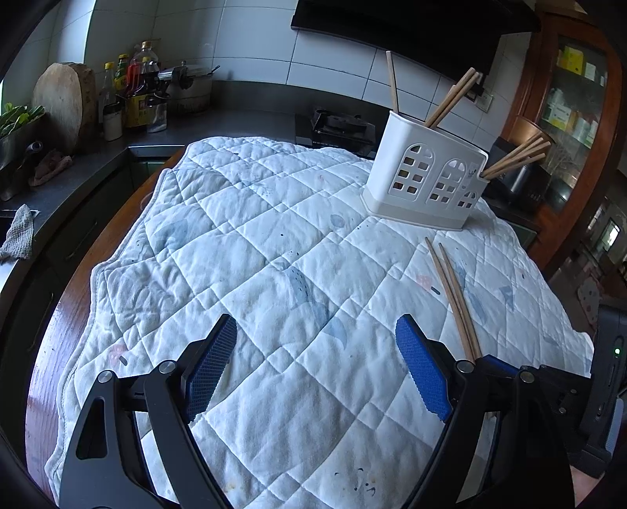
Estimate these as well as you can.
Checking pixel [347, 71] against pixel [423, 235], the farther from the camera turns out to be pixel [347, 71].
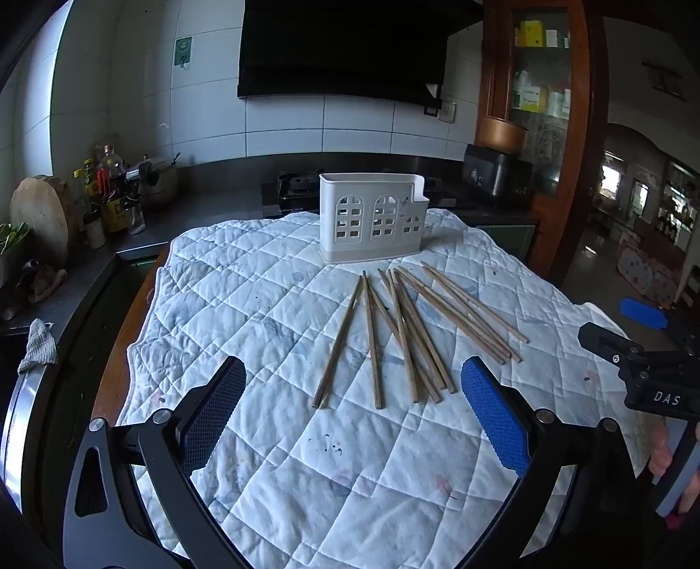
Checking pixel [166, 431] against pixel [389, 375], the farther from the camera turns out to be pixel [389, 375].
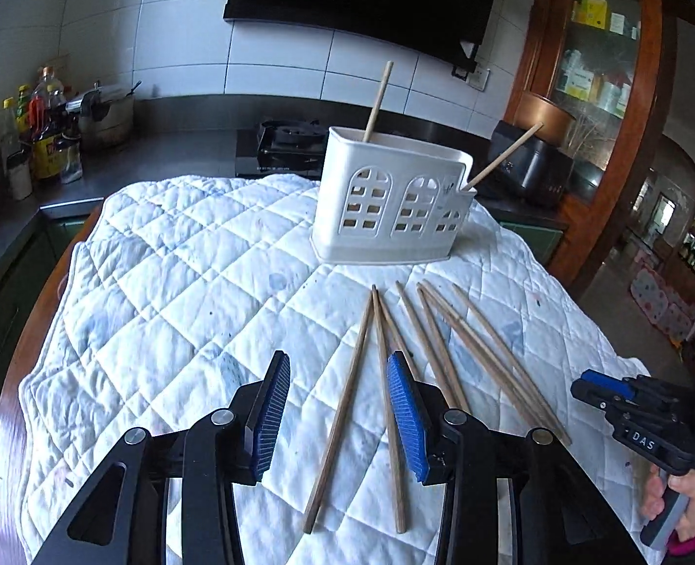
Checking pixel [323, 511] against pixel [153, 265], the farther from the camera turns out to be pixel [153, 265].
